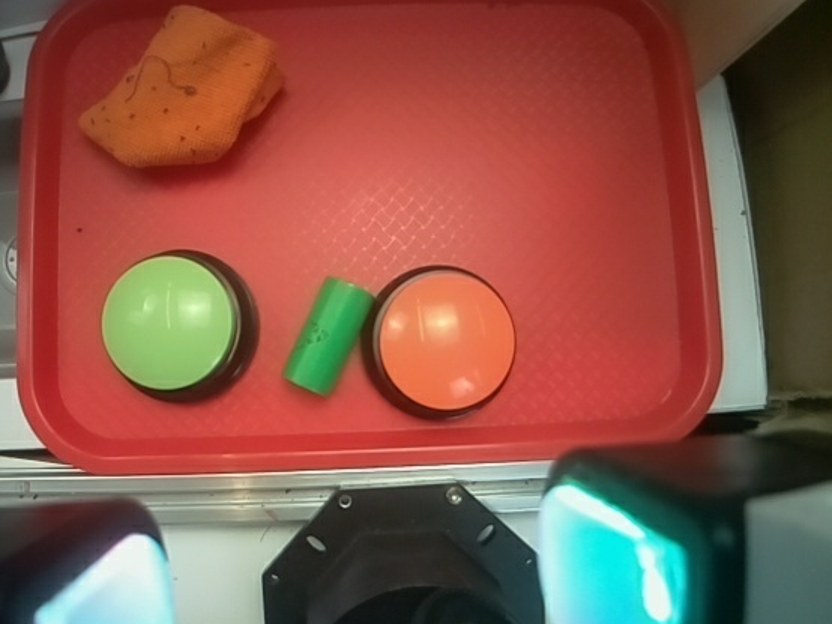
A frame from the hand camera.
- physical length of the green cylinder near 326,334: 60 millimetres
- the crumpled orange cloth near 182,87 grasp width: 68 millimetres
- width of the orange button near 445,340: 73 millimetres
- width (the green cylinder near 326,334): 28 millimetres
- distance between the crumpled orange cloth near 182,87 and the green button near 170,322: 127 millimetres
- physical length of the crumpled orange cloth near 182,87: 100 millimetres
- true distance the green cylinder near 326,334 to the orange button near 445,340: 62 millimetres
